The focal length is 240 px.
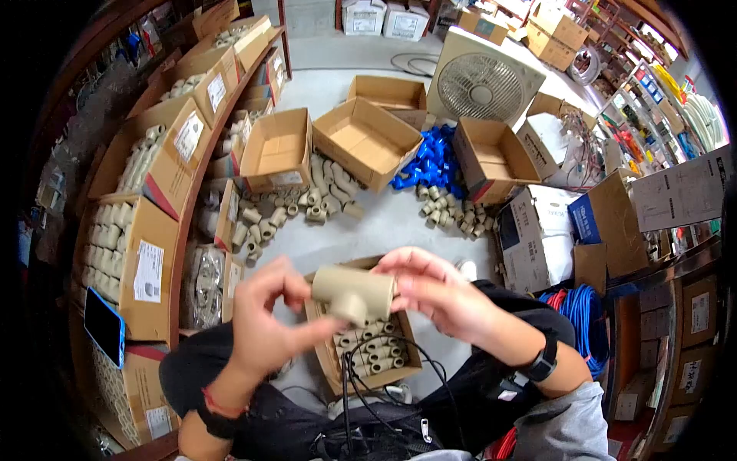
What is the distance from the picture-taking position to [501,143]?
76.9cm

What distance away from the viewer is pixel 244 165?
1.956 feet

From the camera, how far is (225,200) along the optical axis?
1.885 ft

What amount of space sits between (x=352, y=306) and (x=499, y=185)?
625 mm

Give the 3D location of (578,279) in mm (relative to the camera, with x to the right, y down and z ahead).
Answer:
(554, 127, 471)

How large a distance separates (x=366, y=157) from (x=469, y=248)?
0.441 meters

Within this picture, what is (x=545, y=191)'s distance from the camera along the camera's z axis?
1.855 ft

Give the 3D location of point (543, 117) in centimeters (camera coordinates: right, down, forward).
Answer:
(58.7, -41.3, 61.2)

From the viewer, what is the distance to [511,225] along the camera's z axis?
65.4 cm

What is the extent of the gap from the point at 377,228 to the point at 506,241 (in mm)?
416

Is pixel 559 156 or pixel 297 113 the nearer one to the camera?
pixel 559 156

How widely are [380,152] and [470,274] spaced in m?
0.460

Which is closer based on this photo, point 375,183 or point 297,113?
point 375,183

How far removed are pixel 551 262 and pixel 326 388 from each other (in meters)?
0.678

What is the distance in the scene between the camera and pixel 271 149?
0.733 meters

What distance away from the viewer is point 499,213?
28.17 inches

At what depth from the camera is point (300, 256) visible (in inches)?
26.55

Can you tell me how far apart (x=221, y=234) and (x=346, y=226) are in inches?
14.75

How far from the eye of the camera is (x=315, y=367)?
0.528 meters

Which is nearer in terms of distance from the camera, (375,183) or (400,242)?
(375,183)

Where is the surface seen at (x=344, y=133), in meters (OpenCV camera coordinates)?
(-0.112, -0.328, 0.719)
